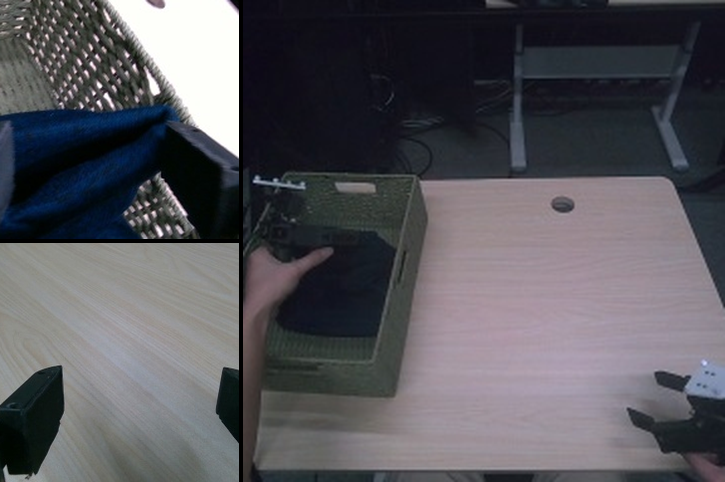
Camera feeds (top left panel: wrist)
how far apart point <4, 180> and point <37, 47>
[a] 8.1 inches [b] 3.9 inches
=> a
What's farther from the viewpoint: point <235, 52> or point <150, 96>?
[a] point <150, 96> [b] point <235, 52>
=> b
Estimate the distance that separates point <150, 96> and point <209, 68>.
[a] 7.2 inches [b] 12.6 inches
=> b
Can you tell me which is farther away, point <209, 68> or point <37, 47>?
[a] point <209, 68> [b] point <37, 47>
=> a
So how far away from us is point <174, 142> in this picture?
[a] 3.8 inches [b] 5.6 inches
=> a
